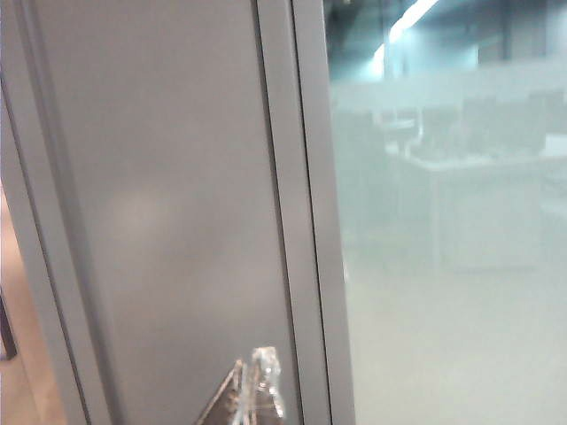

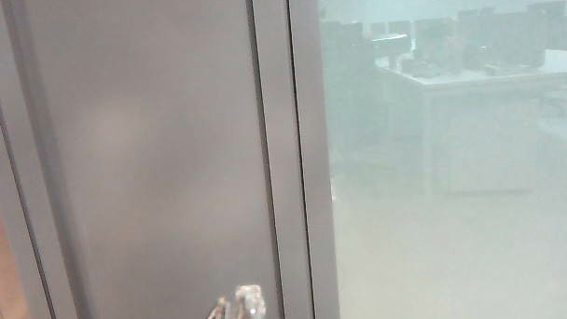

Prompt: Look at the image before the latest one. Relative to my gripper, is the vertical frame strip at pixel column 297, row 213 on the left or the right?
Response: right

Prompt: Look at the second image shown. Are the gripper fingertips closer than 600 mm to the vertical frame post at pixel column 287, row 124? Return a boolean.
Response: true

